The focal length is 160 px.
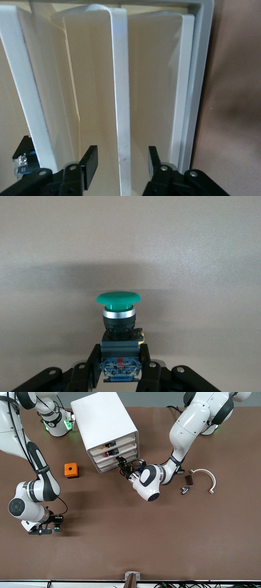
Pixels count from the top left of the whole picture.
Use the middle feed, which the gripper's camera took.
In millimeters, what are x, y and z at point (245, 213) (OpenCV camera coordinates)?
(113, -81, 156)

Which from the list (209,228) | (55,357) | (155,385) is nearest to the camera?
(155,385)

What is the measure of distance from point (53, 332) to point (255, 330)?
0.765 ft

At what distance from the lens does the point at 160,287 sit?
173 millimetres

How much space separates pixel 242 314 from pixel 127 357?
13.6 cm

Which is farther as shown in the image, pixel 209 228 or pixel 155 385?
pixel 209 228

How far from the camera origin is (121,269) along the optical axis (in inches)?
6.77

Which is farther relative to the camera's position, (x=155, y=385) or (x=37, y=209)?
(x=37, y=209)

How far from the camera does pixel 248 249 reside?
0.16 m

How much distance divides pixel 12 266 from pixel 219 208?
0.757 feet

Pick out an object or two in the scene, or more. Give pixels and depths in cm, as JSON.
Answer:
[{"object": "green cap", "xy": [118, 298], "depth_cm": 13.2}]

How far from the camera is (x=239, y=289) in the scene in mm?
169

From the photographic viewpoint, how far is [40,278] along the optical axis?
7.01 inches

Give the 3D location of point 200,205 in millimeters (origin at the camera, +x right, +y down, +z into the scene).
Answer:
(70, -90, 157)

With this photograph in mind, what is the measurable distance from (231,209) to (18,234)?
0.737 feet

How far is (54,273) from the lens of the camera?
17.6cm

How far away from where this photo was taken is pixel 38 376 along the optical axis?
10.4 centimetres

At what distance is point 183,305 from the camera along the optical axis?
0.17m
